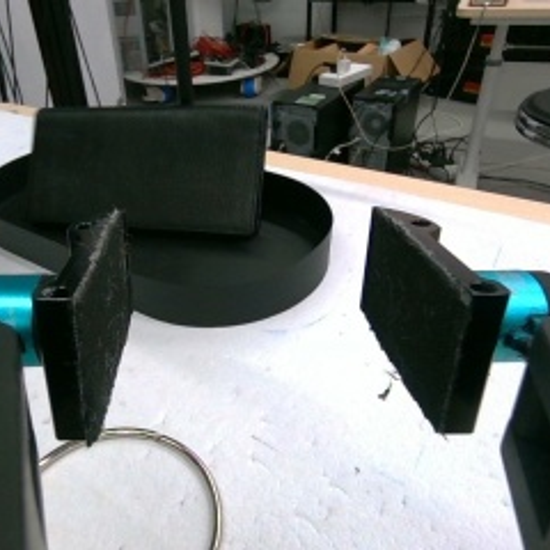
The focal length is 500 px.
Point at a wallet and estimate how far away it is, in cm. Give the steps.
Pixel: (163, 163)
Edges: (146, 108), (146, 228)
Size in the image = 228 - 108 = 120 px
Physical size ≈ 8.9 cm
Distance = focal length × physical size / size in the image = 500 × 8.9 / 120 = 37.1 cm
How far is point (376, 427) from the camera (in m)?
0.222
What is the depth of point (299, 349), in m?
0.266
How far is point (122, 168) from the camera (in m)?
0.372
